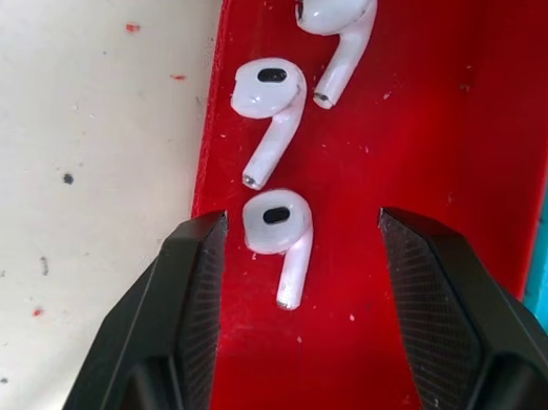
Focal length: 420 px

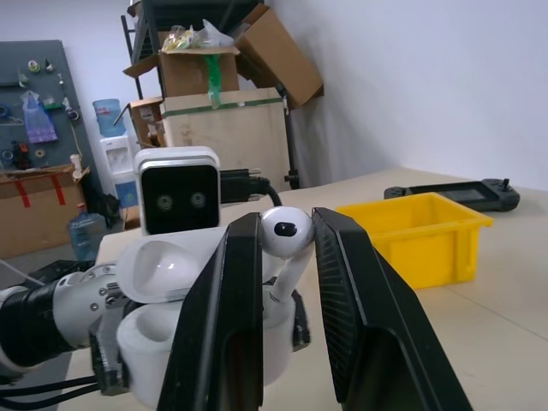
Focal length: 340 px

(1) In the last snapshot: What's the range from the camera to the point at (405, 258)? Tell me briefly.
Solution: Roughly 37.1 centimeters.
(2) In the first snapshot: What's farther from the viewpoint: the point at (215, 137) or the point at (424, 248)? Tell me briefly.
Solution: The point at (215, 137), by depth.
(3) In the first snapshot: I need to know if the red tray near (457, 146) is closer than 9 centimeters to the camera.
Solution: No.
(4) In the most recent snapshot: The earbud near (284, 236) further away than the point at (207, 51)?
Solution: No.
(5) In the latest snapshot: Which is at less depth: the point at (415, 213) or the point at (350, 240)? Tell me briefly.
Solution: The point at (350, 240) is closer to the camera.
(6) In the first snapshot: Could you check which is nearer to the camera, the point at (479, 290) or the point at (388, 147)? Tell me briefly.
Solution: The point at (479, 290).
